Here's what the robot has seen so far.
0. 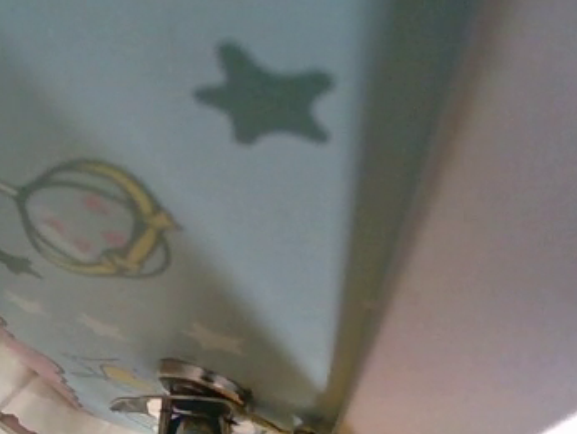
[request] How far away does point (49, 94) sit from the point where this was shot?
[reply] 4.6 cm.
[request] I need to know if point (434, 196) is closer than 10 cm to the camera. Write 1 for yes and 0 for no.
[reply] 1
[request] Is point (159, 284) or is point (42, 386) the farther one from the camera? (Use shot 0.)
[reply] Point (42, 386).
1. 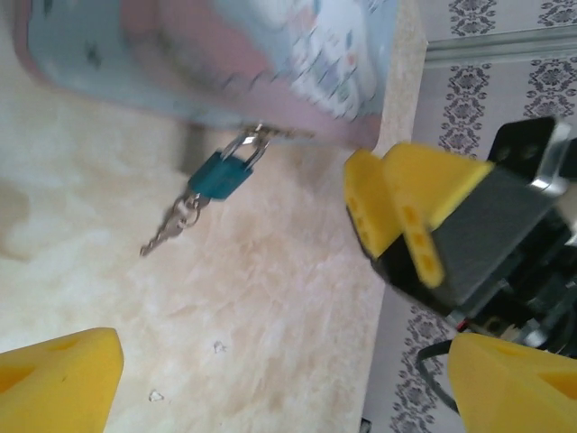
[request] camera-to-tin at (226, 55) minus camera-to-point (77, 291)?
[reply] -5.1 cm.
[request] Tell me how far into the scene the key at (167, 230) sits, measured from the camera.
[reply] 18.2 cm.
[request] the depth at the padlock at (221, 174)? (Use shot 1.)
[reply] 17.4 cm.
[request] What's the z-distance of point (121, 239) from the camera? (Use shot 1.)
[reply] 16.1 cm.
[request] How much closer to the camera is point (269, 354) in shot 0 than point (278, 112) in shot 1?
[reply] 4.6 cm.
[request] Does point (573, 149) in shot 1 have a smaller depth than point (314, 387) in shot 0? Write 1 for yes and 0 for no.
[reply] 0
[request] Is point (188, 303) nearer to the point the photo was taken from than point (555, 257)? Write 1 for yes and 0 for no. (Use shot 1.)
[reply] 0
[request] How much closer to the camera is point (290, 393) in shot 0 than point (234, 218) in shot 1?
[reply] 14.6 cm.
